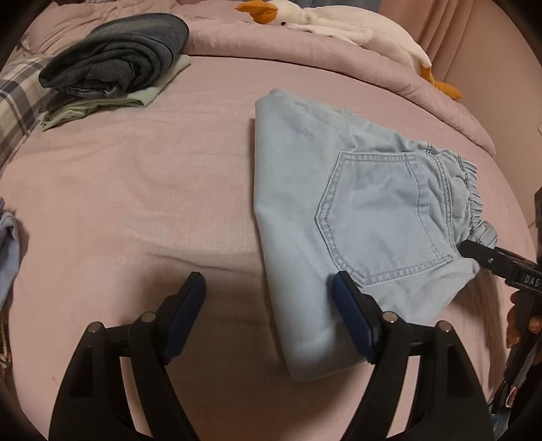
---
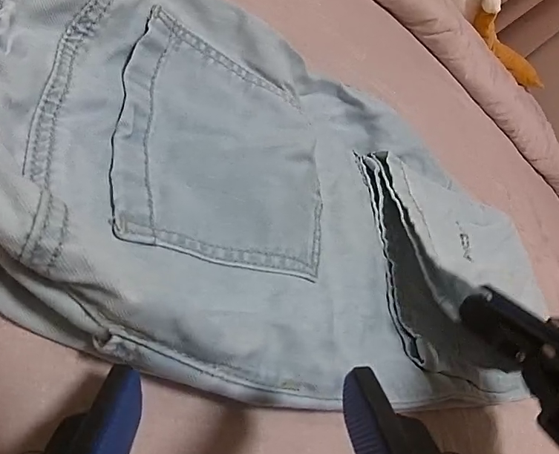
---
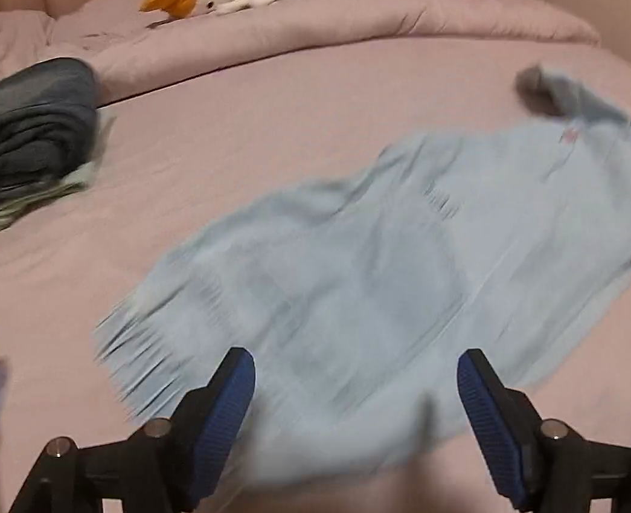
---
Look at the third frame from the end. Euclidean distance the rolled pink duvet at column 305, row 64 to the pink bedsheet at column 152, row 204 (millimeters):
417
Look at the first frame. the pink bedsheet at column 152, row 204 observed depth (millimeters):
128
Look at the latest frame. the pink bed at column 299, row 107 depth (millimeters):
402
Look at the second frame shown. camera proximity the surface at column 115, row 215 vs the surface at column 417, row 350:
surface at column 115, row 215
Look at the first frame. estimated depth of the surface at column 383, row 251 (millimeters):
126
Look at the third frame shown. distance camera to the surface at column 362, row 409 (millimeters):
169
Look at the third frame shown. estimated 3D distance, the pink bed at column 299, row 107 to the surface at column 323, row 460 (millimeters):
363
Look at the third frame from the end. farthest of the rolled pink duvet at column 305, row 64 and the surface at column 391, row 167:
rolled pink duvet at column 305, row 64
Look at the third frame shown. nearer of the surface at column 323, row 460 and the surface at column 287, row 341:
surface at column 323, row 460
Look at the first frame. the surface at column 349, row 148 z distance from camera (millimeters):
141
